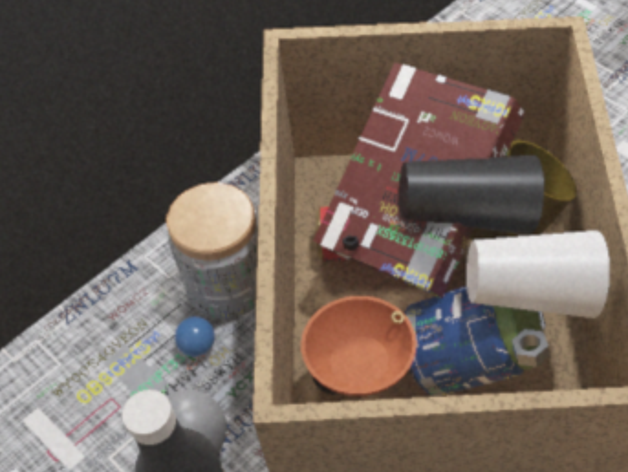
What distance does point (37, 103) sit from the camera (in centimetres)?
104.4

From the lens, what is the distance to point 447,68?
888mm

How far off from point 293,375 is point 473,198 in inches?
9.46

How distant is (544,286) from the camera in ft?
2.246

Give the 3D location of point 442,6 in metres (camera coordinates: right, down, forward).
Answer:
(0.219, -0.391, 1.556)

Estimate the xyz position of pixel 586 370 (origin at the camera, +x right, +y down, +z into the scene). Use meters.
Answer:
(0.252, 0.124, 0.816)

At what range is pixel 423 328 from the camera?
2.492 ft

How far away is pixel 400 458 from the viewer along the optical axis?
68.9 cm

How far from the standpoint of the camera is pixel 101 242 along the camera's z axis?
1.257 metres

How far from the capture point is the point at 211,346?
848 millimetres

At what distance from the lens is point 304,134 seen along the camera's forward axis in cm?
96.4

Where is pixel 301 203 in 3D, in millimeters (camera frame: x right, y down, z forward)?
(-13, -33, 955)

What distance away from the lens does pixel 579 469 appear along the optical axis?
0.716 metres
